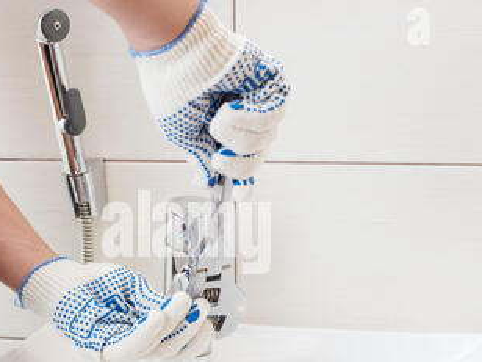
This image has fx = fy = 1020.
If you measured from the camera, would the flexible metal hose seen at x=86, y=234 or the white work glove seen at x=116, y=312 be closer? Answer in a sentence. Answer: Between the flexible metal hose seen at x=86, y=234 and the white work glove seen at x=116, y=312, the one more in the foreground is the white work glove.
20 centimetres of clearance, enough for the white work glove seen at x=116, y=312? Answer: Yes
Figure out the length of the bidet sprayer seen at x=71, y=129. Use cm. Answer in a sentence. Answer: The object referred to as the bidet sprayer seen at x=71, y=129 is roughly 25.3 centimetres long.
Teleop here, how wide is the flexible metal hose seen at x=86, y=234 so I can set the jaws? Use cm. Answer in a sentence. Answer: The flexible metal hose seen at x=86, y=234 is roughly 1.4 centimetres across.
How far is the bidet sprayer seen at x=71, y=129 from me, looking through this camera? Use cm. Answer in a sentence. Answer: The scene depth at the bidet sprayer seen at x=71, y=129 is 104.4 centimetres.
